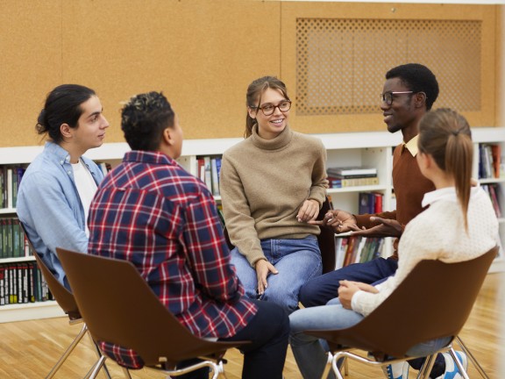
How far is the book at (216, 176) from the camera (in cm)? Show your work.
Edge pixels: (216, 157), (216, 196)
True span: about 22.9 cm
Span in pixels = 196 - 157 = 39 px
Focal length: about 840 px
Depth = focal length * true span / span in pixels = 840 * 22.9 / 39 = 493.2 cm
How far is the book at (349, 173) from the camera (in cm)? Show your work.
Edge pixels: (327, 172), (377, 172)
True span: about 31.9 cm
Span in pixels = 377 - 327 = 50 px
Depth = focal length * true span / span in pixels = 840 * 31.9 / 50 = 535.9 cm
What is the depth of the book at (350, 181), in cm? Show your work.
Edge pixels: (328, 183), (378, 182)
True span: about 31.6 cm
Span in pixels = sqrt((378 - 328)^2 + (183 - 182)^2) = 50 px
Depth = focal length * true span / span in pixels = 840 * 31.6 / 50 = 530.9 cm
